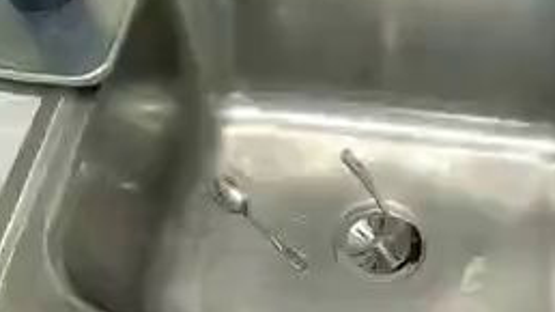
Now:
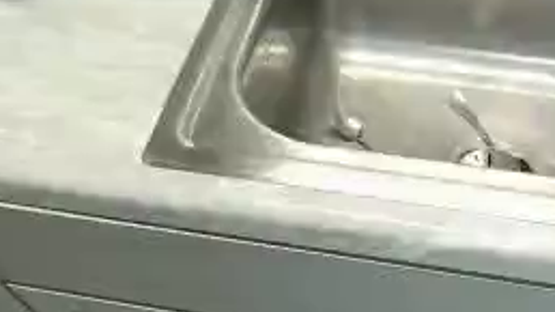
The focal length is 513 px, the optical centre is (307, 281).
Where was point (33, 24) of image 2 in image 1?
out of view
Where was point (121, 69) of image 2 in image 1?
out of view
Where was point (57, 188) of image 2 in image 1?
out of view
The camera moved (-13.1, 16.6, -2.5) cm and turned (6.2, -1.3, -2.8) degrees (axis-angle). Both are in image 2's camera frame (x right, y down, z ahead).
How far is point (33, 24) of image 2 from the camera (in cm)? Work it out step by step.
In image 1: out of view, so can't triangulate
Depth by eye: about 45.7 cm
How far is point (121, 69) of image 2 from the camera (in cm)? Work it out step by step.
In image 1: out of view, so can't triangulate
Depth by eye: about 42.7 cm
